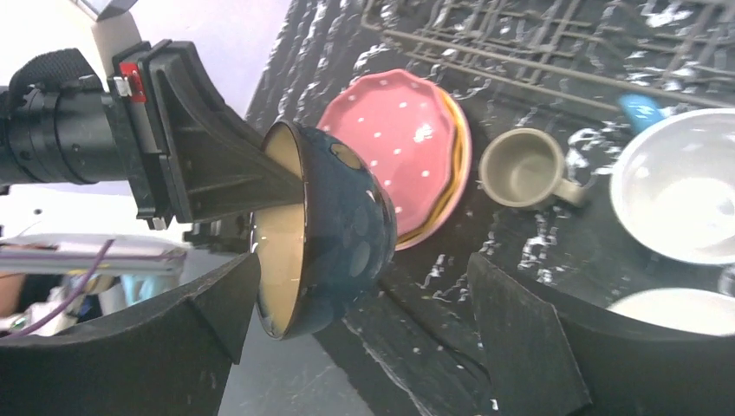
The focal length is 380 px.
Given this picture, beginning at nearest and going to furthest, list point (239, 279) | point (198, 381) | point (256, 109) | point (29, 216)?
point (198, 381) < point (239, 279) < point (29, 216) < point (256, 109)

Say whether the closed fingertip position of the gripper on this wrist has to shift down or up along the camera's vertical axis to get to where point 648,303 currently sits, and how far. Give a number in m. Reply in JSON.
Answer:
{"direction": "down", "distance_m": 0.040}

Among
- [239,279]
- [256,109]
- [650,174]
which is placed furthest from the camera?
[256,109]

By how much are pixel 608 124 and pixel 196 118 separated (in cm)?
32.2

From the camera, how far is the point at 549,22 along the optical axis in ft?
1.198

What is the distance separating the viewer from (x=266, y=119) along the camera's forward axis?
2.209 feet

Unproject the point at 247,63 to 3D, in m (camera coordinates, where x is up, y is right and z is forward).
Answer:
(0.292, -0.238, 0.737)

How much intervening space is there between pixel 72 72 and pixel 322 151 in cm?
15.5

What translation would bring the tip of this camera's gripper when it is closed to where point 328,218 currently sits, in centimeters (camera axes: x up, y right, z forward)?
(1.4, -1.0, 1.9)

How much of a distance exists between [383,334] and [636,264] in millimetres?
264

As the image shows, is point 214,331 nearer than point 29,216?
Yes

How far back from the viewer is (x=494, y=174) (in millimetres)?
339

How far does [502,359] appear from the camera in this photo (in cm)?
11.2

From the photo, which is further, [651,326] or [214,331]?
[214,331]

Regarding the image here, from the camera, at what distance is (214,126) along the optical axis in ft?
0.707

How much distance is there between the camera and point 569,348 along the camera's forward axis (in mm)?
74

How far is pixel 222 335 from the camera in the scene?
0.361ft

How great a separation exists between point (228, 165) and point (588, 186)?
0.291m

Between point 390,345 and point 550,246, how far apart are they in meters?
0.209

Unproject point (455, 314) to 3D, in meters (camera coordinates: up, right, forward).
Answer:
(-0.106, 0.090, 0.387)

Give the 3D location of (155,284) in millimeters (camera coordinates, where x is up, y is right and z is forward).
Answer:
(-158, -462, 811)

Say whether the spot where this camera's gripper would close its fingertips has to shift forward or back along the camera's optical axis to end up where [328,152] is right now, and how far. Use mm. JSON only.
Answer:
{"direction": "forward", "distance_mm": 34}

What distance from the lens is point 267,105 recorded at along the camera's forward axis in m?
0.681

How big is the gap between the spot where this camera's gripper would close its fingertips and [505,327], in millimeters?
65

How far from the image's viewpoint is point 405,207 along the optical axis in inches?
15.25

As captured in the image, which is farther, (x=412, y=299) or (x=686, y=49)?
(x=412, y=299)

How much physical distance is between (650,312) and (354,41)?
48.8cm
